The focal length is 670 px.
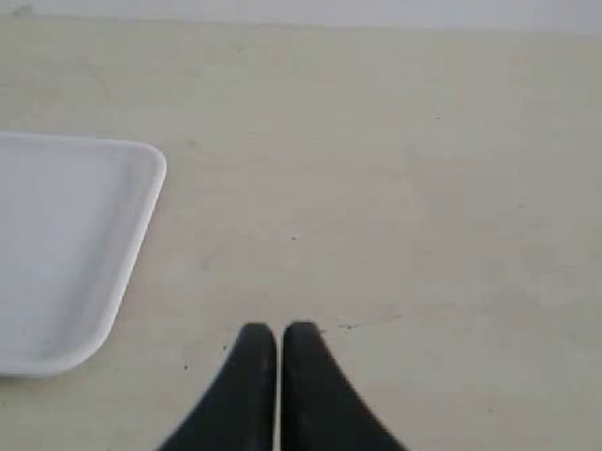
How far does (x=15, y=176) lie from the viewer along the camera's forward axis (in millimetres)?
431

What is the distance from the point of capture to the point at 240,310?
350mm

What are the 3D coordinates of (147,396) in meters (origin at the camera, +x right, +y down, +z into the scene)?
(-0.070, 0.078, 0.309)

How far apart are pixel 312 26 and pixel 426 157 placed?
0.24m

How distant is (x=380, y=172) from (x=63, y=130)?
0.751ft

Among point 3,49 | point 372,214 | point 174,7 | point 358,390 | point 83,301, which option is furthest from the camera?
point 174,7

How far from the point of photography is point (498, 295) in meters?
0.37

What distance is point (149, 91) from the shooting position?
1.728ft

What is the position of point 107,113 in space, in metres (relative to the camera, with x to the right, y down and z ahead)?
(-0.146, -0.085, 0.498)

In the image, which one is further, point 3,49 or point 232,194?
point 3,49

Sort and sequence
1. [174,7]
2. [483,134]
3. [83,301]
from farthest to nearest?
[174,7] → [483,134] → [83,301]

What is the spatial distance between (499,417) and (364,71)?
13.57 inches

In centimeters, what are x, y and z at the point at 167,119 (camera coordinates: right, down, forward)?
(-10.0, -7.9, 49.5)

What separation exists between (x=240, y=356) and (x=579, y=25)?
645mm

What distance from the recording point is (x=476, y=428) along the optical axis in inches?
11.96

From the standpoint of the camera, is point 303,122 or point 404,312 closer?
point 404,312

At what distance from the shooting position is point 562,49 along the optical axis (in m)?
0.62

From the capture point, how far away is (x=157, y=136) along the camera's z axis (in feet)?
1.56

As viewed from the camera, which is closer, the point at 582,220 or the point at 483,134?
the point at 582,220

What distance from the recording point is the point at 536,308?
14.27 inches

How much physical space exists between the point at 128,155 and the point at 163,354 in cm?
17.4

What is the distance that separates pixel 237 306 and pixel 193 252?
5.0 cm

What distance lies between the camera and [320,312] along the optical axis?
0.35m
